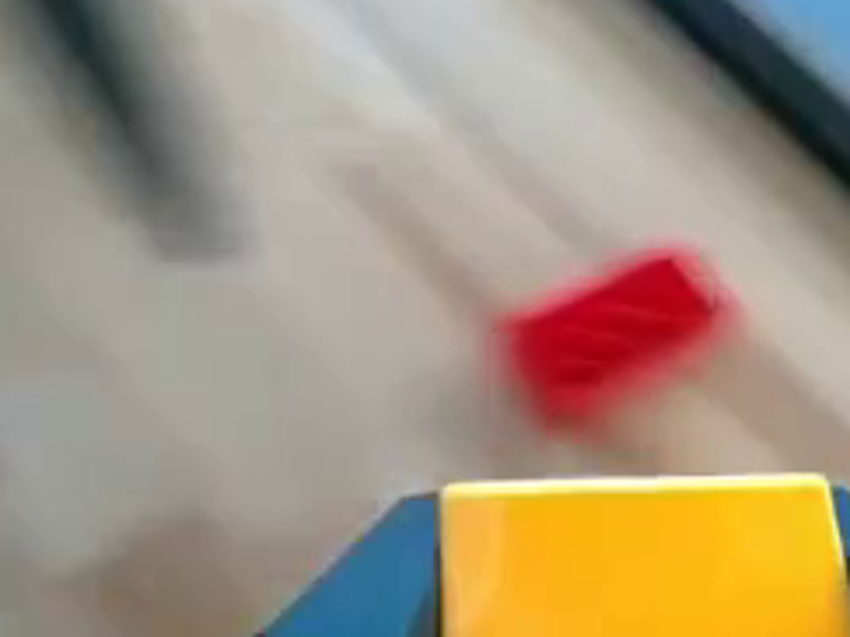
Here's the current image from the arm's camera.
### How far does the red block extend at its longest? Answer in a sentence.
Based on the photo, the length of the red block is estimated at 67 mm.

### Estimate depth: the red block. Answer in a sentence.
Looking through the camera, the red block is about 331 mm away.

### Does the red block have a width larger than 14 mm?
Yes.

